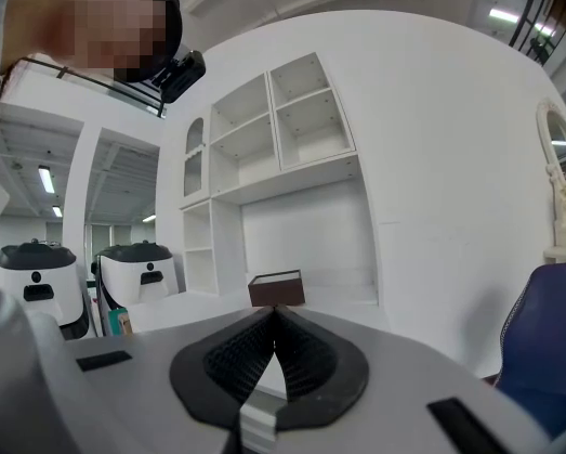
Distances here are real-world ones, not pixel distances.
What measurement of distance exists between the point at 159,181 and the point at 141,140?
1.940 feet

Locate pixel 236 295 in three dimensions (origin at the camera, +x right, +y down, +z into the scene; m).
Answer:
(-0.226, 0.335, 0.750)

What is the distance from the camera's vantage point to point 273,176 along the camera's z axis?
61.6 centimetres

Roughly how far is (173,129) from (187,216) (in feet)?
4.441

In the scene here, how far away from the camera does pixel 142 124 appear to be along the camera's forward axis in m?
1.380

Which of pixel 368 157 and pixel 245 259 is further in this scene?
pixel 245 259

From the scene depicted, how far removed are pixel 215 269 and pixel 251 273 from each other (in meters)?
0.247

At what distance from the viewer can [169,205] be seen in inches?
54.17

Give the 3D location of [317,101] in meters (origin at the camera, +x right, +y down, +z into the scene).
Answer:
(0.150, -0.529, 0.585)

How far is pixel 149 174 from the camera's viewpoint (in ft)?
8.069

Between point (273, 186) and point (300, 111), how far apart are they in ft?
1.206

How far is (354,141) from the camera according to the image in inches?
19.38

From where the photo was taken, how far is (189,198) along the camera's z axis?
0.824 m

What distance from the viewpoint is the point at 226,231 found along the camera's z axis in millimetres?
831

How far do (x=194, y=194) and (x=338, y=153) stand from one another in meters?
0.732

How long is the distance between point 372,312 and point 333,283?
1.011ft

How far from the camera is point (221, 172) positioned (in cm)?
85.1

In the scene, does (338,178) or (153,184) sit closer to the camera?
(338,178)

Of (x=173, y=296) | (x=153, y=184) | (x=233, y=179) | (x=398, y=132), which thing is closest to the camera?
(x=398, y=132)

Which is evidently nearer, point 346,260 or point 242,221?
point 346,260

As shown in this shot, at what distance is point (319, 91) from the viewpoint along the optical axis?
0.539m

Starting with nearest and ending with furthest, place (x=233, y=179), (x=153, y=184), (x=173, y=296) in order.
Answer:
(x=173, y=296)
(x=233, y=179)
(x=153, y=184)

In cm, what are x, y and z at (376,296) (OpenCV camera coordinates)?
(31.8, 23.5, 49.4)
